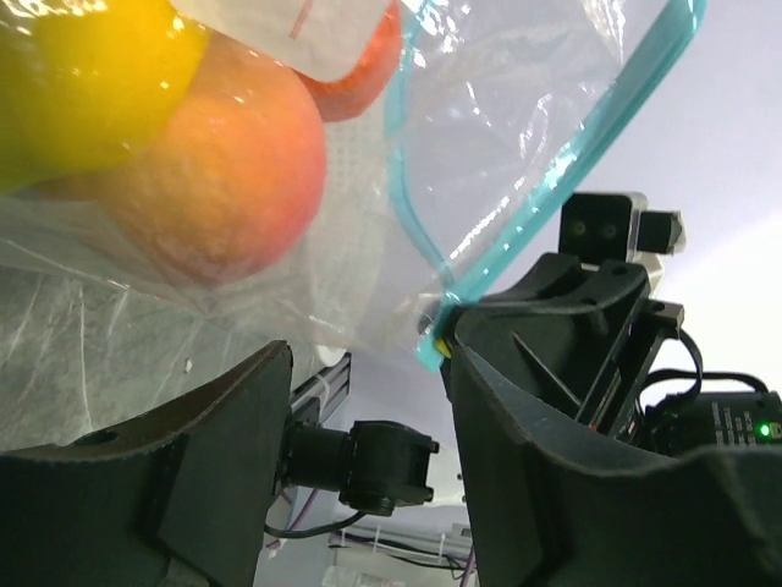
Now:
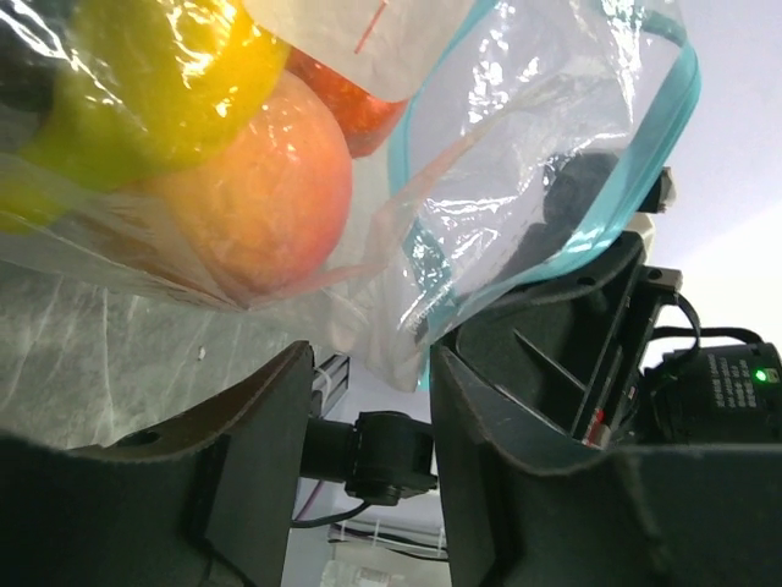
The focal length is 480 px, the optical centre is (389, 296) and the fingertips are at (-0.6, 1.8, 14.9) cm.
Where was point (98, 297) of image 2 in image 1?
[74, 315]
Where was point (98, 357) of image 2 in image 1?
[75, 375]
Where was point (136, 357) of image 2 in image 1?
[116, 373]
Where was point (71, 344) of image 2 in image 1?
[45, 362]
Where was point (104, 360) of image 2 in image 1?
[82, 377]
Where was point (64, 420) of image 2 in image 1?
[38, 438]
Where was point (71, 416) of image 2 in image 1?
[46, 434]
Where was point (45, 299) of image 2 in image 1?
[17, 319]
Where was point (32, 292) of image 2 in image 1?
[2, 313]
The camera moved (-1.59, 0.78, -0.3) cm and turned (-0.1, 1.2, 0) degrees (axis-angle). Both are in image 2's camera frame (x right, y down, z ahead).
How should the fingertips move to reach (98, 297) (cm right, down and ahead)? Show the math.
Match in image 1: (74, 315)
Lens distortion: small
Without the rotation = (74, 315) rotated by (0.1, -1.2, 0) degrees = (59, 314)
Parallax in x = 59 − 98 = -39 px
Pixels from centre = 59 − 389 = -330 px
Depth = (focal length × move right − pixels from centre × move ahead) / parallax = (480 × (-1.59) − (-330) × (-0.3)) / (-39) = (-763.2 − 99) / (-39) = -862.2 / (-39) = 22.1 cm
Right of the camera ≈ -13.6 cm
Down from the camera ≈ 0.1 cm
From the fingertips = (right, down, depth) − fingertips = (-13.6, 0.1, 22.1) − (-0.6, 1.8, 14.9) = (-13.0, -1.7, 7.2) cm
Would closing now pinch that exact spot? no
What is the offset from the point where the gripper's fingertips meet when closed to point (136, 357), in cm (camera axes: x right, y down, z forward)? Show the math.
Match in image 1: (116, 373)
Lens distortion: small
Without the rotation = (116, 373) rotated by (0.1, -1.2, 0) degrees = (103, 373)
Parallax in x = 103 − 136 = -33 px
Pixels from centre = 103 − 389 = -286 px
Depth = (focal length × move right − pixels from centre × move ahead) / parallax = (480 × (-1.59) − (-286) × (-0.3)) / (-33) = (-763.2 − 85.8) / (-33) = -849 / (-33) = 25.7 cm
Right of the camera ≈ -13.7 cm
Down from the camera ≈ 3.3 cm
From the fingertips = (right, down, depth) − fingertips = (-13.7, 3.3, 25.7) − (-0.6, 1.8, 14.9) = (-13.1, 1.5, 10.8) cm
Would closing now pinch that exact spot? no
